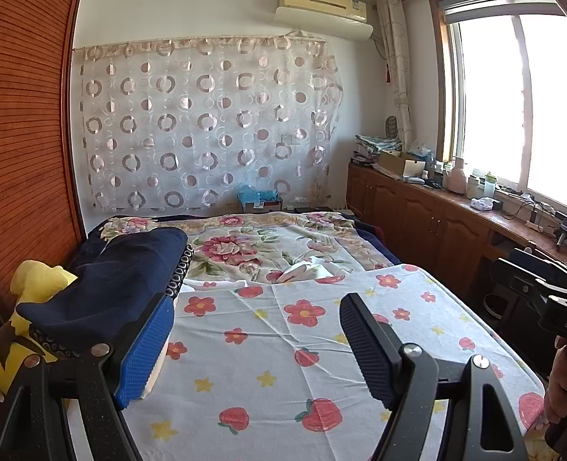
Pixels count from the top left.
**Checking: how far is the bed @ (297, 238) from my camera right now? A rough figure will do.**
~1.3 m

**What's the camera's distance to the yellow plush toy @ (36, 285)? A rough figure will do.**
~0.4 m

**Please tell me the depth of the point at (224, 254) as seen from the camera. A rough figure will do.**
~1.1 m

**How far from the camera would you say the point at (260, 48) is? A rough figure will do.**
~1.7 m

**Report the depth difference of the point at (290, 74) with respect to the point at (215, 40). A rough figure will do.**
~0.3 m

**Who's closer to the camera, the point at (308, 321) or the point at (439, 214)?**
the point at (308, 321)

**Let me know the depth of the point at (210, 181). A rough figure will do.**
~2.0 m

